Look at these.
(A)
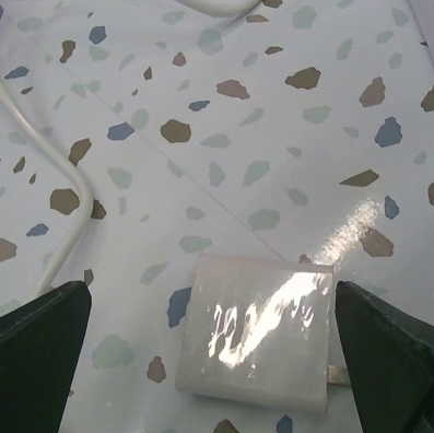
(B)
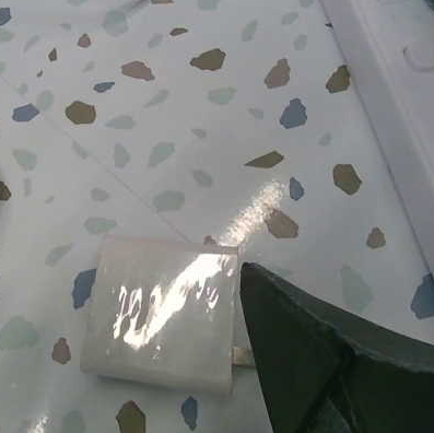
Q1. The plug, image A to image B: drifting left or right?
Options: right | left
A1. left

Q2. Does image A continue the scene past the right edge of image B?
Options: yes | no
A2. no

